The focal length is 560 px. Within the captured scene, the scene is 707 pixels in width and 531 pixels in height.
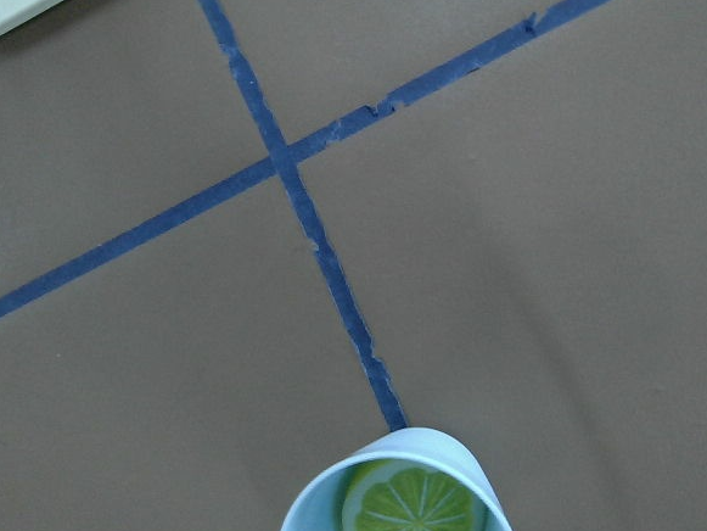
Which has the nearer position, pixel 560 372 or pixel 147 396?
pixel 560 372

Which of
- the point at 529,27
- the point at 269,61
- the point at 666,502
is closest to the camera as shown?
the point at 666,502

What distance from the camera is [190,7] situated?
29.0 cm

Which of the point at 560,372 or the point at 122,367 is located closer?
the point at 560,372

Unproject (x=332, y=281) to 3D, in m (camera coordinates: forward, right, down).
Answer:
(0.265, -0.010, 0.008)

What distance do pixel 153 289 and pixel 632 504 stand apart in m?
0.240

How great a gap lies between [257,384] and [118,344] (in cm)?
7.6

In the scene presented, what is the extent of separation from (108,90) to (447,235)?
0.191 m

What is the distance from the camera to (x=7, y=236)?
30.4cm

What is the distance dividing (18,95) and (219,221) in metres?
0.138

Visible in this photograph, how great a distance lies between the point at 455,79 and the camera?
0.258 meters

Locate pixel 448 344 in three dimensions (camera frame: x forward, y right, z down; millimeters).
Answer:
(252, 43, 35)

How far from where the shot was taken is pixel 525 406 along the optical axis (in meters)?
0.243

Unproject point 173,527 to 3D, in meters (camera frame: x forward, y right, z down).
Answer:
(0.274, -0.088, 0.128)

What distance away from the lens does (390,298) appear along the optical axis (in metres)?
0.258

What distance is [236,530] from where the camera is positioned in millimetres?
267

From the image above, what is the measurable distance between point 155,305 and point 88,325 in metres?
0.039

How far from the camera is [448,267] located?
0.832 feet

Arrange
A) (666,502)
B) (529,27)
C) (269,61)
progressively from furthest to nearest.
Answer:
1. (269,61)
2. (529,27)
3. (666,502)

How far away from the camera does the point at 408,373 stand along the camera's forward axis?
0.255m

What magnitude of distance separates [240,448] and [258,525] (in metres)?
0.037

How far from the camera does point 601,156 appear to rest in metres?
0.242

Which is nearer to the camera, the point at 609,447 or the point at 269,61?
the point at 609,447
